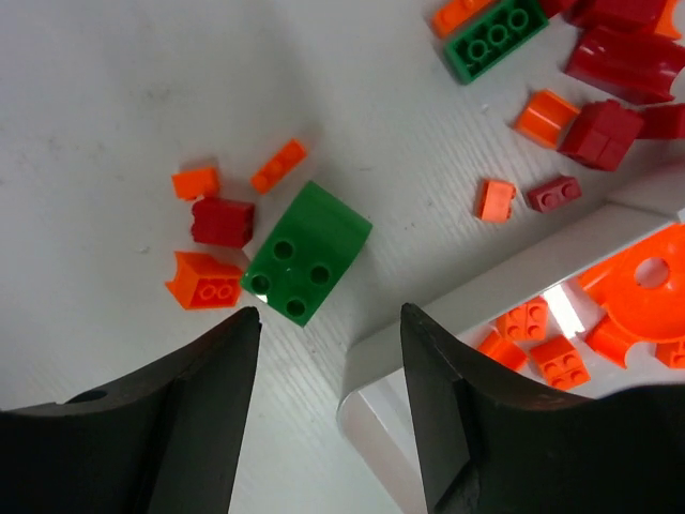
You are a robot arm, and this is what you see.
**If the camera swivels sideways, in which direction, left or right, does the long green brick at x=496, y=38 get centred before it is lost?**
right

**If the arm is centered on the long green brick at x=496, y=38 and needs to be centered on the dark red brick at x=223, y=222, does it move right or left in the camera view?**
left

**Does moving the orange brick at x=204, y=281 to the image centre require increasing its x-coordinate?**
yes

